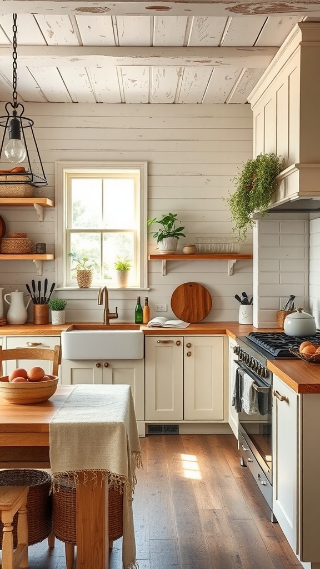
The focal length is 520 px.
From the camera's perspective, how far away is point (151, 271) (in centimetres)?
495

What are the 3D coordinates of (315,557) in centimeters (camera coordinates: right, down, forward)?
(68, 120, 229)

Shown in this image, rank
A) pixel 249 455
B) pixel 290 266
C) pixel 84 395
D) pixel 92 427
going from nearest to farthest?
pixel 92 427 → pixel 84 395 → pixel 249 455 → pixel 290 266

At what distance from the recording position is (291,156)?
3268 millimetres

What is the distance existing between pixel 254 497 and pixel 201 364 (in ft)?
4.47

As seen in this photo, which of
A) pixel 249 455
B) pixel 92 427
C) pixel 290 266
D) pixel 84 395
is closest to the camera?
pixel 92 427

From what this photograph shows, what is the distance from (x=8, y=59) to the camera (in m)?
3.77

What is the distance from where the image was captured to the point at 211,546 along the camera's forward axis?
2.64m

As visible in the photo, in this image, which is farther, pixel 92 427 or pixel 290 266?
pixel 290 266

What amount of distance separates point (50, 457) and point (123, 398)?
0.52 meters

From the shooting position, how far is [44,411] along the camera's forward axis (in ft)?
7.45

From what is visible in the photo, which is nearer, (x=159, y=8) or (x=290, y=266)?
(x=159, y=8)

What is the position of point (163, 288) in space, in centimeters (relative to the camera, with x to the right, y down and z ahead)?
(3, 4, 495)

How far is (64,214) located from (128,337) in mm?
1411

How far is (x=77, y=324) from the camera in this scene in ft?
15.6

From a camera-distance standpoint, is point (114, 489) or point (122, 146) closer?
point (114, 489)

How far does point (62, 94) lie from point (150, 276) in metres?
1.81

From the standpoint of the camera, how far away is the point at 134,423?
252 cm

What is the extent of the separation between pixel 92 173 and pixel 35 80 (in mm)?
1013

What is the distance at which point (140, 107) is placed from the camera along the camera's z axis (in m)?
4.87

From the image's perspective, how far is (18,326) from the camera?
463 cm

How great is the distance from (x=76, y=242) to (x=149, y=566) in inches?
126

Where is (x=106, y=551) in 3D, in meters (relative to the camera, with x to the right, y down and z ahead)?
(-0.23, 1.14, 2.22)
